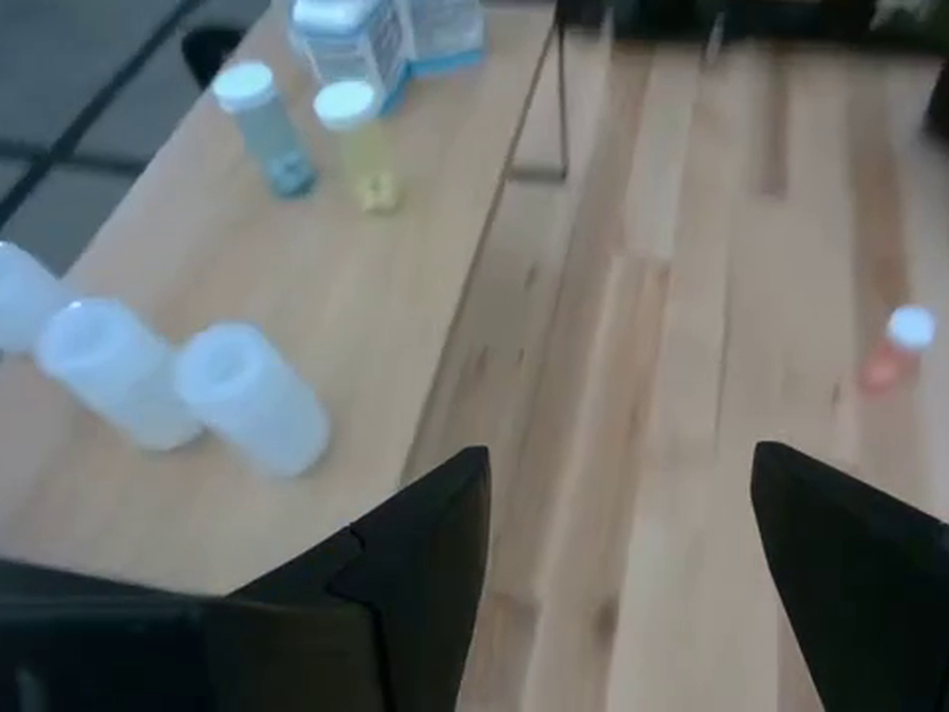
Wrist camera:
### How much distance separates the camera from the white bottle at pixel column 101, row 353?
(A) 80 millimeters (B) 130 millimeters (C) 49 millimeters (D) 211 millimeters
D

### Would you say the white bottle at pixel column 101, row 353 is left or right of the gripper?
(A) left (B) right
A

